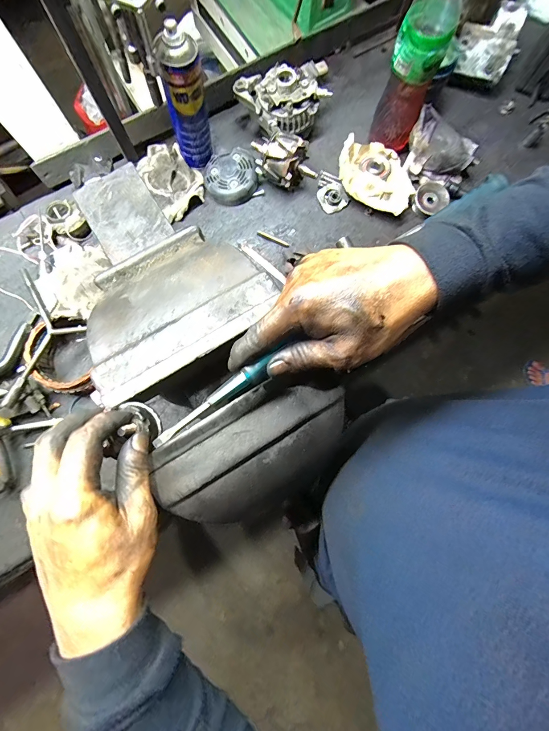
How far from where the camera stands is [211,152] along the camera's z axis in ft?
2.019

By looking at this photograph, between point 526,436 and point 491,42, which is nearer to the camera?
point 526,436

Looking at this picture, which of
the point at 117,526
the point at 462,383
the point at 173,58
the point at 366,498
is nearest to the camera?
the point at 117,526

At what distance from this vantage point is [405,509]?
269 millimetres

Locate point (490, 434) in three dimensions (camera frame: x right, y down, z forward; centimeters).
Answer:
(17.0, 5.5, 25.6)

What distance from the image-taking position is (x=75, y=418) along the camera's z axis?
0.850ft

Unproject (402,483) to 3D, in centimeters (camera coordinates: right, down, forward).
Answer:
(11.3, 10.4, 28.5)

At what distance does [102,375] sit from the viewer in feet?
1.003

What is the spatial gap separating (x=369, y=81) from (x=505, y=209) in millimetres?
640

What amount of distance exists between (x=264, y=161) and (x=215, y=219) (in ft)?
0.436

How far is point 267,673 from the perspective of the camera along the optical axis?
107.0 centimetres

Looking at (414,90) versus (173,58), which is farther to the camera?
(414,90)

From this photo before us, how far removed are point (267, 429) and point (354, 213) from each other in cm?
51.0

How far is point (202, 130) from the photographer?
1.861ft

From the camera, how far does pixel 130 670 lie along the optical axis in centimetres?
20.3

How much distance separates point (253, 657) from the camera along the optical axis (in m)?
1.080

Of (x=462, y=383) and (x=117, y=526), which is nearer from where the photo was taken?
(x=117, y=526)

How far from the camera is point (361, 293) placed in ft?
0.717

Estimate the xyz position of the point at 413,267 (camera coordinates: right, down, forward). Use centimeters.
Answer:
(9.4, -6.7, 21.9)

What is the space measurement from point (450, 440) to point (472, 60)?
30.47 inches

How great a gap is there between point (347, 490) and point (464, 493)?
0.129m

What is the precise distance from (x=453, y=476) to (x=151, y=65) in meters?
0.577

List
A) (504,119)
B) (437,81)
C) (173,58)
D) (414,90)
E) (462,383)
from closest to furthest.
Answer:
(173,58) → (414,90) → (437,81) → (504,119) → (462,383)
